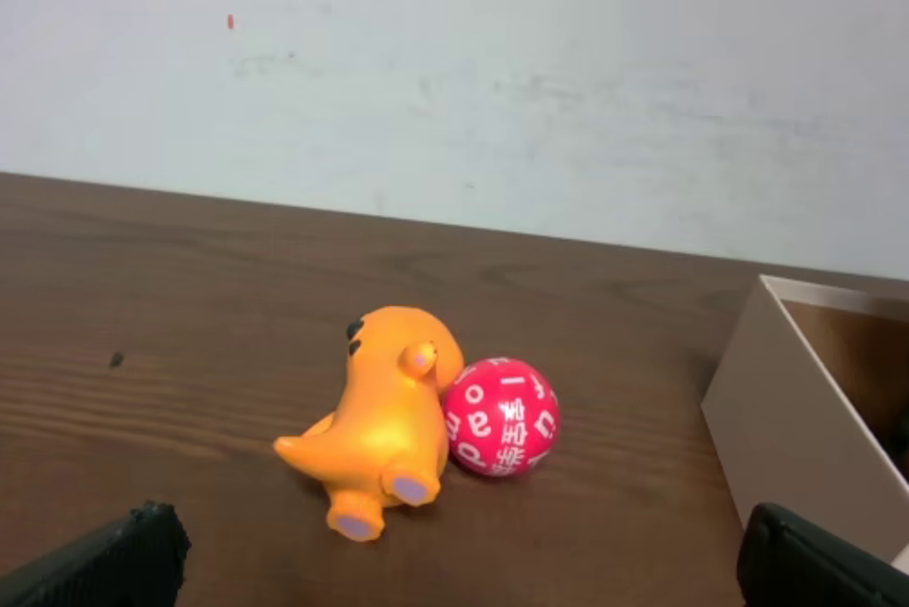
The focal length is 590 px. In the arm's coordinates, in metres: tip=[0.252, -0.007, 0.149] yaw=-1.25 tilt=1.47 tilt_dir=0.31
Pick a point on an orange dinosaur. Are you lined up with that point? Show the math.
Orange dinosaur: pixel (372, 450)
Where the gripper would land if lowered straight down: below the image
Gap right in the image ≈ -0.021 m
Gap up in the image ≈ 0.125 m
Image right, in the arm's axes = (cos(yaw), sin(yaw)) = (cos(-1.25), sin(-1.25)) = (0.315, -0.949)
Image up, in the arm's axes = (-sin(yaw), cos(yaw)) = (0.949, 0.315)
Move = gap right * image right + gap up * image up = -0.021 * (0.315, -0.949) + 0.125 * (0.949, 0.315) = (0.112, 0.059) m
Target = tip + move = (0.252, -0.007) + (0.112, 0.059) = (0.364, 0.052) m
Length of the move = sqrt(0.112^2 + 0.059^2) = 0.127 m
Lined up (within 0.02 m)? 0.127 >= 0.02, so no
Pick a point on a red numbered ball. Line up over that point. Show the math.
Red numbered ball: pixel (502, 406)
Where the gripper would land if lowered straight down: below the image
Gap right in the image ≈ 0.040 m
Gap up in the image ≈ 0.164 m
Image right, in the arm's axes = (cos(yaw), sin(yaw)) = (cos(-1.25), sin(-1.25)) = (0.315, -0.949)
Image up, in the arm's axes = (-sin(yaw), cos(yaw)) = (0.949, 0.315)
Move = gap right * image right + gap up * image up = 0.040 * (0.315, -0.949) + 0.164 * (0.949, 0.315) = (0.168, 0.014) m
Target = tip + move = (0.252, -0.007) + (0.168, 0.014) = (0.420, 0.007) m
Length of the move = sqrt(0.168^2 + 0.014^2) = 0.169 m
Lined up before the move (within 0.02 m)? 0.169 >= 0.02, so no
